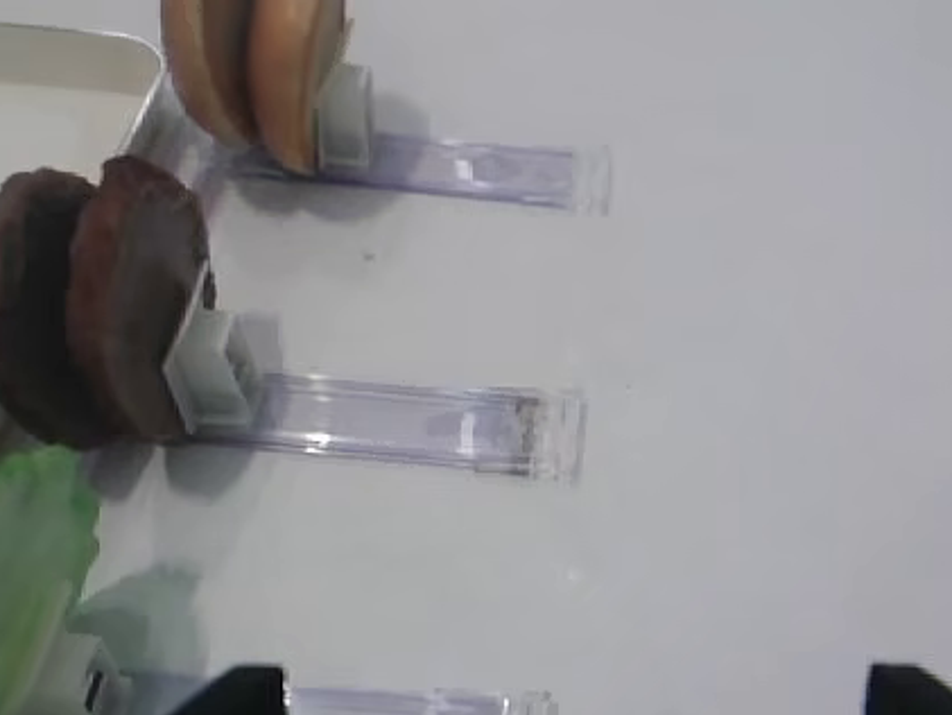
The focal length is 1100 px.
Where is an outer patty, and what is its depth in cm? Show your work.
Position in the image: (143, 247)
Endpoints: (120, 417), (149, 163)
Span in pixels = √((149 − 120)² + (417 − 163)²) = 256 px
Physical span ≈ 8.0 cm
Distance = focal length × physical span ÷ span in pixels = 1100 × 8.0 ÷ 256 = 34.4 cm
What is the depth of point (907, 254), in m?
0.481
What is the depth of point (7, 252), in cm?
32.9
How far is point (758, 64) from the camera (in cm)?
56.0
